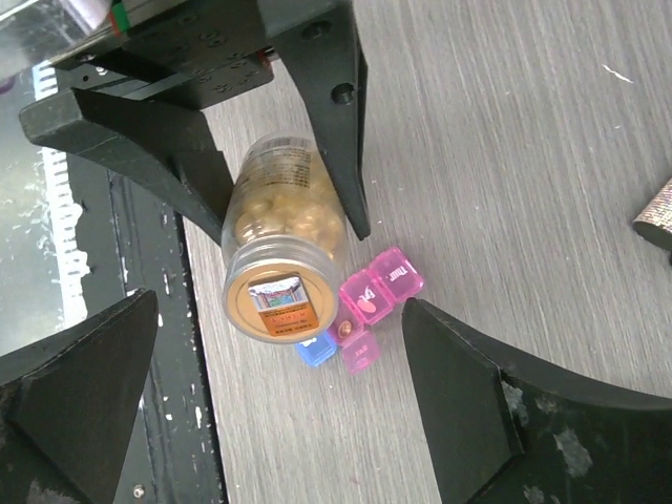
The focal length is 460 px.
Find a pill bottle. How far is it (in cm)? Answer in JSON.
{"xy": [284, 238], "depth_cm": 15.4}
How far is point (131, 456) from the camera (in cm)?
41.2
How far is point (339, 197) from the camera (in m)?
0.186
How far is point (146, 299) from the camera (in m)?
0.140
